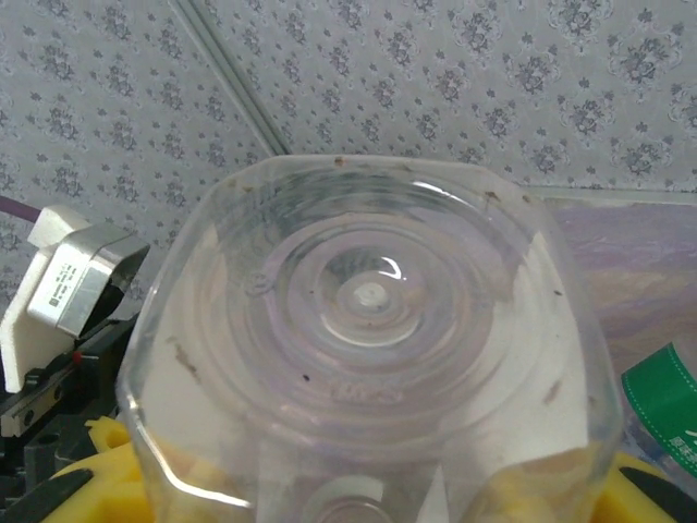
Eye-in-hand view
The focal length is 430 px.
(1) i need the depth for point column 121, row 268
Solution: 18.8 centimeters.
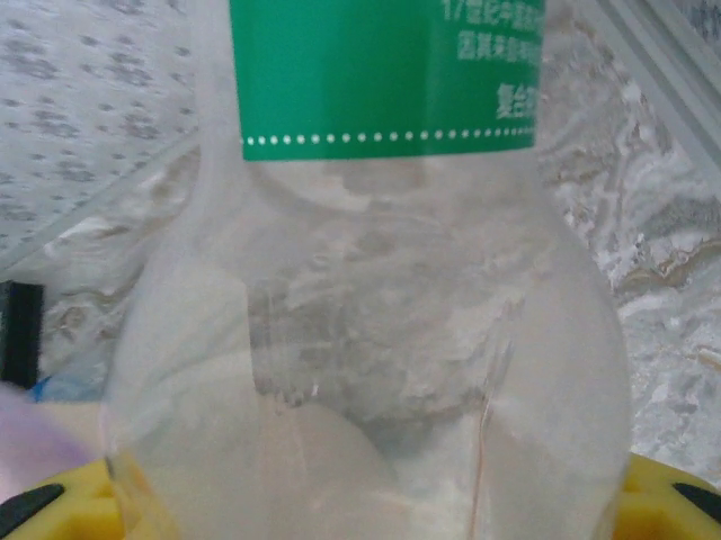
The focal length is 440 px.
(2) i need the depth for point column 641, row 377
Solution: 32.8 centimeters.
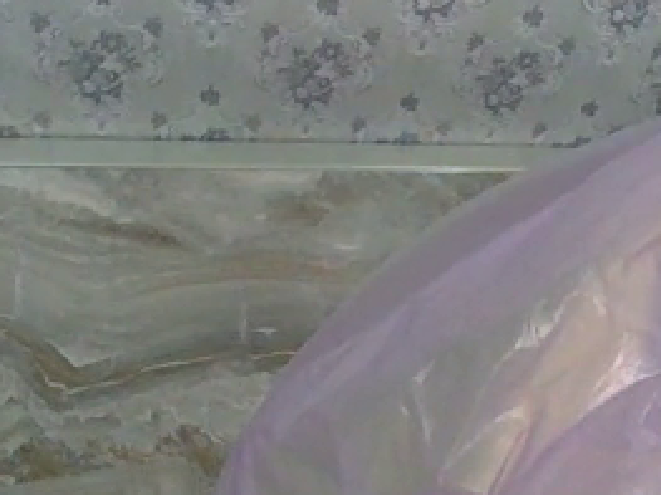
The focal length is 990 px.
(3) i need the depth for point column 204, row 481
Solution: 42.6 centimeters.
